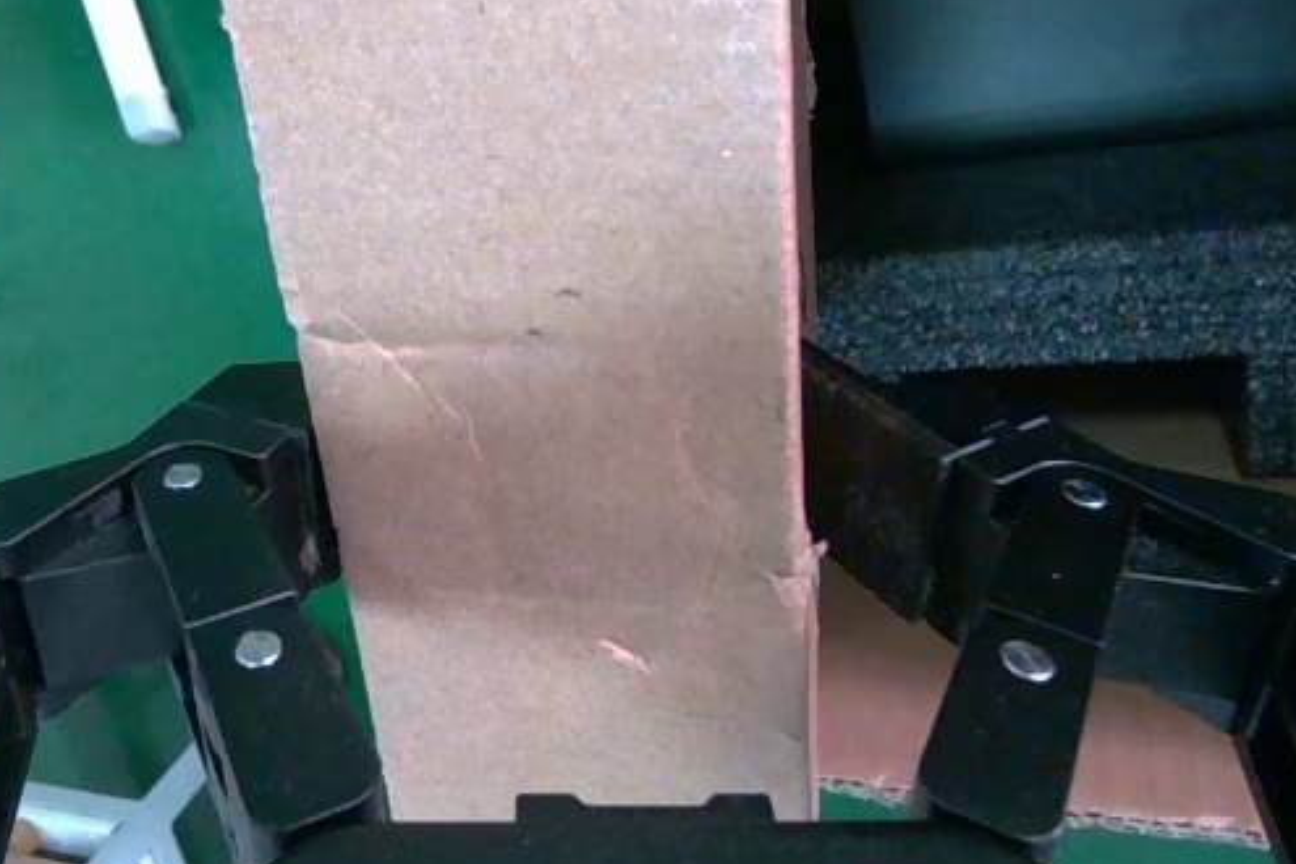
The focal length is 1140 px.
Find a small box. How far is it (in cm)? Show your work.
Pixel: (530, 168)
Edges: (273, 251), (801, 216)
Apparent span = sqrt((801 - 273)^2 + (251 - 216)^2) = 529 px
Actual span ≈ 5.7 cm
Depth = focal length * actual span / apparent span = 1140 * 5.7 / 529 = 12.3 cm
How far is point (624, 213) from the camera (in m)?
0.116
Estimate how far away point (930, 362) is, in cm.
36.5
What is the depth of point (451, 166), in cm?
11.9
